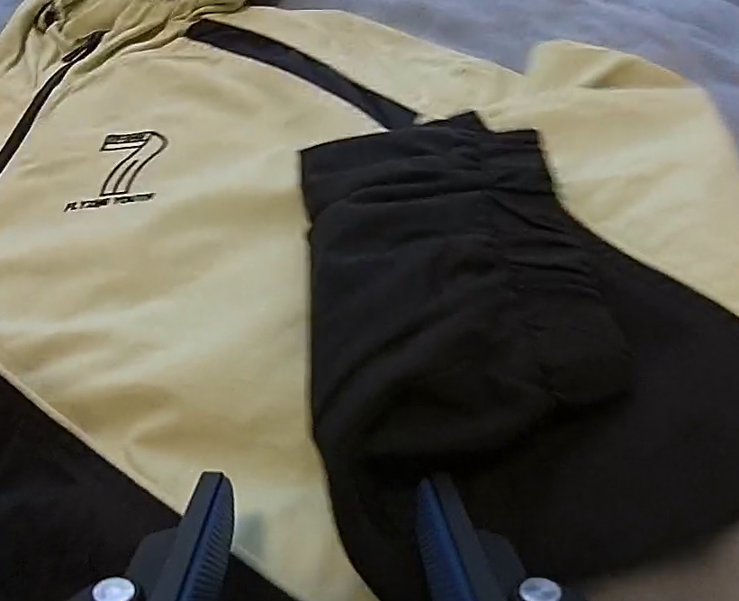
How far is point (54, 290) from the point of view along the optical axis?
0.663ft

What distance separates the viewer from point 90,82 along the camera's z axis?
313 millimetres

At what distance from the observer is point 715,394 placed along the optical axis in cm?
14.9

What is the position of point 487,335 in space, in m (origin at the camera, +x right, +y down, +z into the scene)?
(0.032, 0.009, 0.147)

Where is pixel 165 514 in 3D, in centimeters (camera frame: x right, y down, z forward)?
(-5.7, 6.0, 13.9)

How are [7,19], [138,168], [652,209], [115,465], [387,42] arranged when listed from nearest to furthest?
[115,465] → [652,209] → [138,168] → [387,42] → [7,19]

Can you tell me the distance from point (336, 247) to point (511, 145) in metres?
0.090

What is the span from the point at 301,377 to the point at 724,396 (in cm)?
13.9

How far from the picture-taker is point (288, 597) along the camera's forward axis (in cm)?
12.4

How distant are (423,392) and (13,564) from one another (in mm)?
129

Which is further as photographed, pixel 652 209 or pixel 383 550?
pixel 652 209

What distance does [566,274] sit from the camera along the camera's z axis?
0.545 feet

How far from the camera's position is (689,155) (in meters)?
0.238

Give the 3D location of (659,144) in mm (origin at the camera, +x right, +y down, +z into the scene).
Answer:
(149, -81, 245)

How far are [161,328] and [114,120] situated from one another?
167 millimetres

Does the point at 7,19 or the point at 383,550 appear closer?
the point at 383,550

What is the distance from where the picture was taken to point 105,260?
0.695ft

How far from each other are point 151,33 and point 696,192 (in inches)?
14.44

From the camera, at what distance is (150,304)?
19.5cm

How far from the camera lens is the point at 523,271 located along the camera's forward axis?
0.165 metres

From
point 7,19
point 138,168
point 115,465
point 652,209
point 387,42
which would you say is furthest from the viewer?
point 7,19

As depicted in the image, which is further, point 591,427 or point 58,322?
point 58,322

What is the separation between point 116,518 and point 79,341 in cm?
7.6
